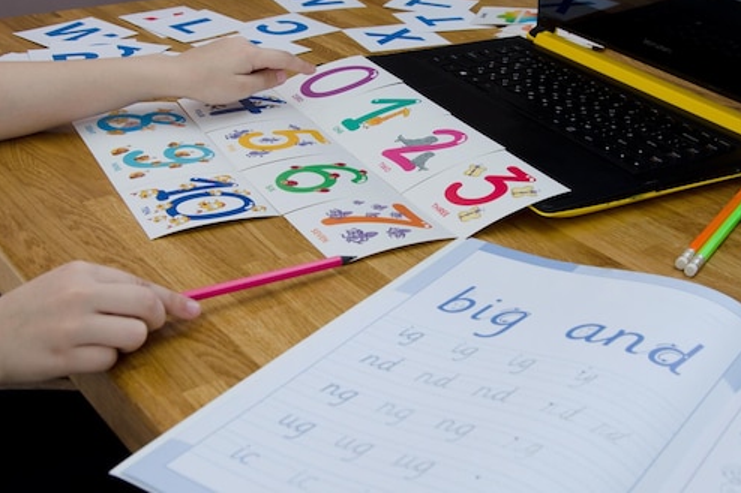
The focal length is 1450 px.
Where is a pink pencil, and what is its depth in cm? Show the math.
Position in the image: (267, 277)
Endpoints: (185, 294), (356, 258)
Size in pixels = √((356 − 185)² + (294 − 258)²) = 175 px
True size ≈ 10.9 cm
Distance = focal length × true size ÷ size in pixels = 1450 × 10.9 ÷ 175 = 90.3 cm
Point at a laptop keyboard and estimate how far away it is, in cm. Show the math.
Position in the image: (587, 107)
Endpoints: (437, 56), (722, 152)
Size in pixels = √((722 − 437)² + (152 − 56)²) = 301 px
True size ≈ 23.4 cm
Distance = focal length × true size ÷ size in pixels = 1450 × 23.4 ÷ 301 = 112.7 cm
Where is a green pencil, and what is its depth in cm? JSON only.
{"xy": [725, 228], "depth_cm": 99.6}
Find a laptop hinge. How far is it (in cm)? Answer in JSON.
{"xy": [659, 87], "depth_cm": 116.5}
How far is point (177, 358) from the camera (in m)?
0.86
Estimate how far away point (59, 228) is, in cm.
98.0
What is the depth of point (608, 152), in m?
1.06
